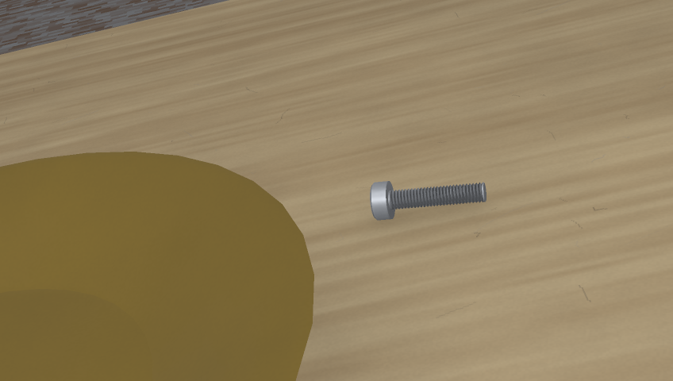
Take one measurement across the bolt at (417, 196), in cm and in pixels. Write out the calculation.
Real size ≈ 2.8 cm
Opposite edges: (370, 201), (486, 191)
Size in pixels = √((486 - 370)² + (201 - 191)²) = 116 px
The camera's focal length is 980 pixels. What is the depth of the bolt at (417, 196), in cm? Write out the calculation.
Distance = focal length × real size / size in pixels = 980 × 2.8 / 116 = 23.7 cm
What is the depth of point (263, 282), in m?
0.202
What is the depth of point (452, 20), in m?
0.347
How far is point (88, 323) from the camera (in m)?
0.227
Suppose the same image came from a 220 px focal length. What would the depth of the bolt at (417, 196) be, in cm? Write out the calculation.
Distance = focal length × real size / size in pixels = 220 × 2.8 / 116 = 5.3 cm
